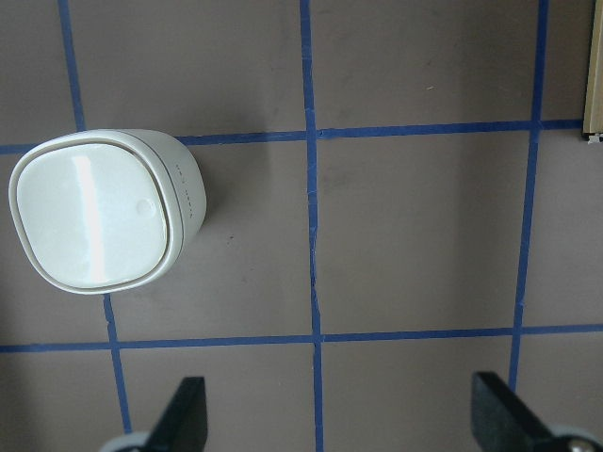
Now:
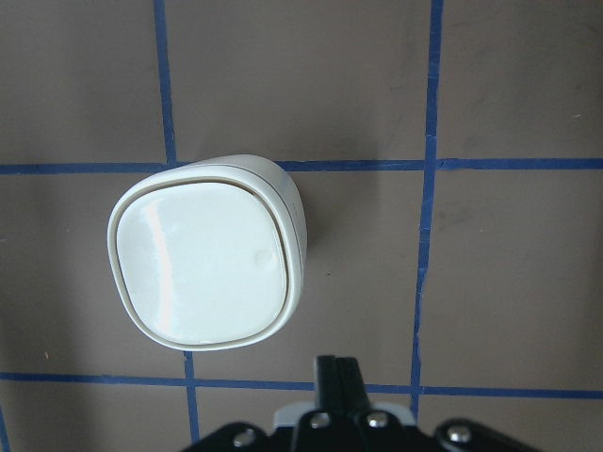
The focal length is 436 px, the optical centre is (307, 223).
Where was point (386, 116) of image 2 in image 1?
[270, 93]
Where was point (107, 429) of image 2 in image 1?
[40, 396]
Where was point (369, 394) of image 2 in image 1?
[277, 345]
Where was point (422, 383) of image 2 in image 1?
[322, 332]
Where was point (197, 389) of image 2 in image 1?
[121, 351]
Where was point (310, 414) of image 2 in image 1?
on the gripper
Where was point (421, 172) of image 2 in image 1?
[304, 142]
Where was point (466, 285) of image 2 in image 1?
[352, 241]
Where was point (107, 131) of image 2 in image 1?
[22, 114]
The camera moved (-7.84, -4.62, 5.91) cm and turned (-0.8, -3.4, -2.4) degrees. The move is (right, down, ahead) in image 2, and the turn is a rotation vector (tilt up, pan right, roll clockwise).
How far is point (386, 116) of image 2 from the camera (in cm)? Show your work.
Match in image 1: (270, 93)
Lens distortion: small
Corrected for the turn = (270, 93) rotated by (0.8, 3.4, 2.4) degrees = (301, 86)
Parallax in x = 301 - 386 = -85 px
Pixels from centre = 301 - 307 = -6 px
Depth = (focal length * move right - pixels from centre * move ahead) / parallax = (436 * (-7.84) - (-6) * 5.91) / (-85) = (-3418.24 - (-35.46)) / (-85) = -3382.78 / (-85) = 39.8 cm
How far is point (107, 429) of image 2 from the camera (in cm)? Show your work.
Match in image 1: (40, 396)
Lens distortion: small
Corrected for the turn = (40, 396) rotated by (0.8, 3.4, 2.4) degrees = (69, 373)
Parallax in y = 373 - 429 = -56 px
Pixels from centre = 373 - 223 = 150 px
Depth = (focal length * move down - pixels from centre * move ahead) / parallax = (436 * (-4.62) - 150 * 5.91) / (-56) = (-2014.32 - 886.5) / (-56) = -2900.82 / (-56) = 51.8 cm
